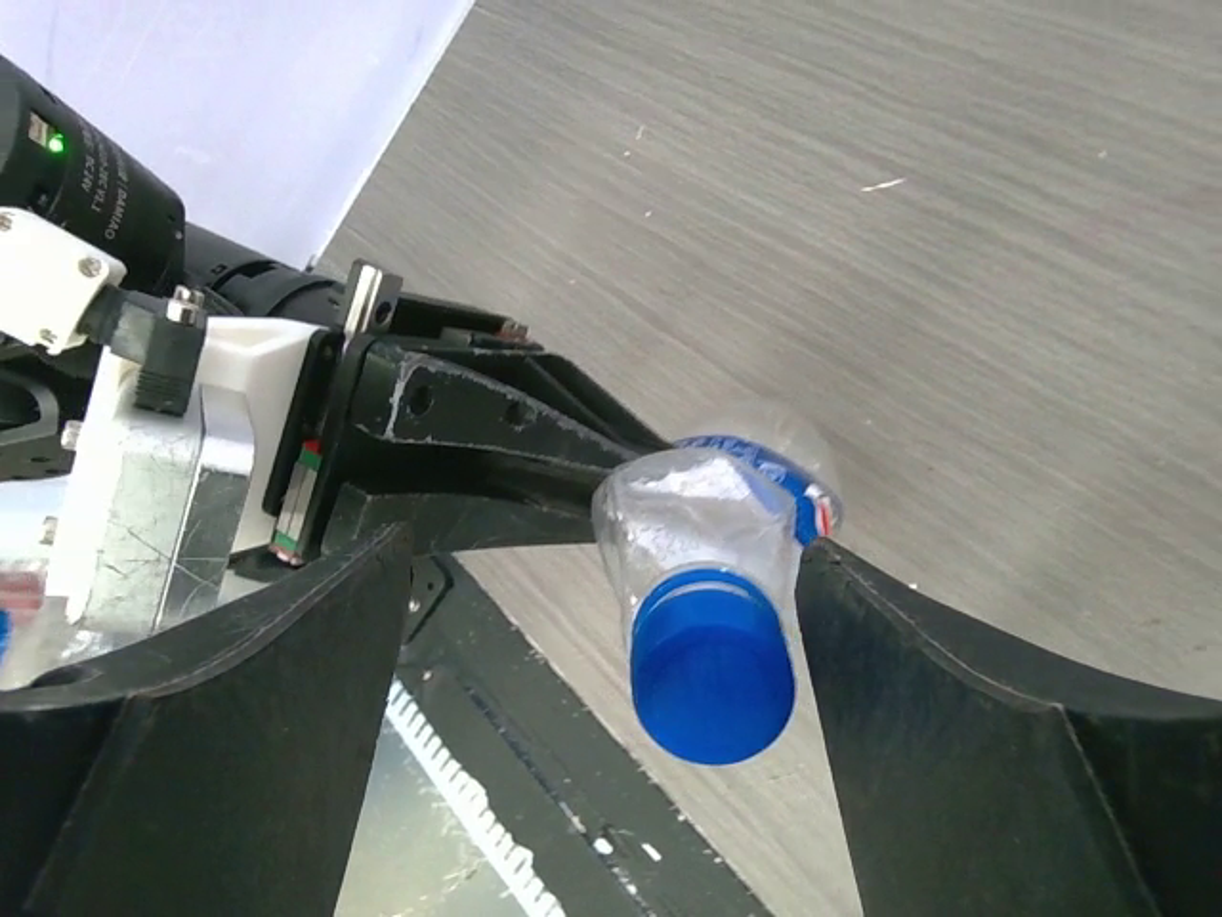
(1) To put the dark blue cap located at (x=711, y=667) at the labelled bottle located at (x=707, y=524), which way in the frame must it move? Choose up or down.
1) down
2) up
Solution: 2
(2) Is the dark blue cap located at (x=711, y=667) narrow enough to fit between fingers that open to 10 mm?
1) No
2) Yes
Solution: 1
